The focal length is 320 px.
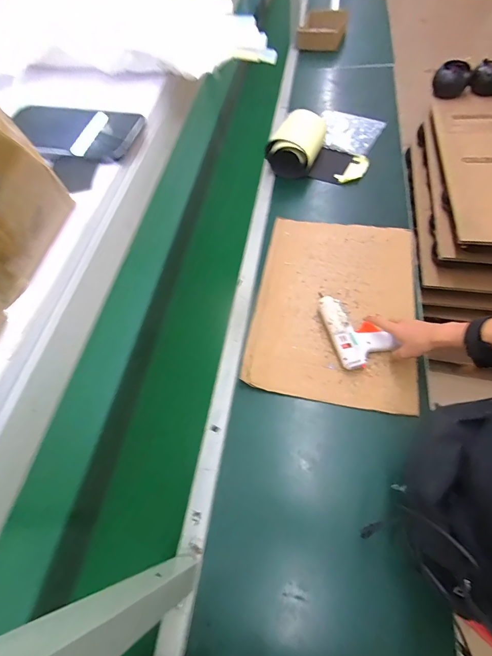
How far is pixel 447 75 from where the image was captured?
1.21 metres

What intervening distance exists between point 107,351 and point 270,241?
0.51 meters

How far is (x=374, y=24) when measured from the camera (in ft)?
4.43

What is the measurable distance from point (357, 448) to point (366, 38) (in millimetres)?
1615

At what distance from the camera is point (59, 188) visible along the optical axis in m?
0.24

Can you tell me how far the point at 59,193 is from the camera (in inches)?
9.49

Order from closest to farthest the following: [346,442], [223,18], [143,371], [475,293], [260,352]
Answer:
[223,18] → [346,442] → [260,352] → [143,371] → [475,293]

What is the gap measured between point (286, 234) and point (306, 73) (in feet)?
3.08

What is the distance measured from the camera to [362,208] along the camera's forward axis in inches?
35.94

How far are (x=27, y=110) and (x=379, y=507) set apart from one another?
0.75m

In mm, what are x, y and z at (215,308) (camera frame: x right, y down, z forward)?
(-122, -77, 1266)

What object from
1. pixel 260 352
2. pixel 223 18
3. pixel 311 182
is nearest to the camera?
pixel 223 18

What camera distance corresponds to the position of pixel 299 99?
1.26 metres

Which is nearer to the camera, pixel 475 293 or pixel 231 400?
pixel 231 400

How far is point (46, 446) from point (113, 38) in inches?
26.90

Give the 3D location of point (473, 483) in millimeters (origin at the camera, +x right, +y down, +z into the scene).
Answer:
(258, 177, 367)

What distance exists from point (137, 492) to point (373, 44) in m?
1.76

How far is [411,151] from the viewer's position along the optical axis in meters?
1.47

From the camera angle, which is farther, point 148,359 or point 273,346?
point 148,359

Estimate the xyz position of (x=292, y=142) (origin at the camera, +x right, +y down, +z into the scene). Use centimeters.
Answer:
(13.7, -54.5, 94.3)

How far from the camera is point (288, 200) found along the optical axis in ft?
3.15

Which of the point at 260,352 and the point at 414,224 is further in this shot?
the point at 414,224

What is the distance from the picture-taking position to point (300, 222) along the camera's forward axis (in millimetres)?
908
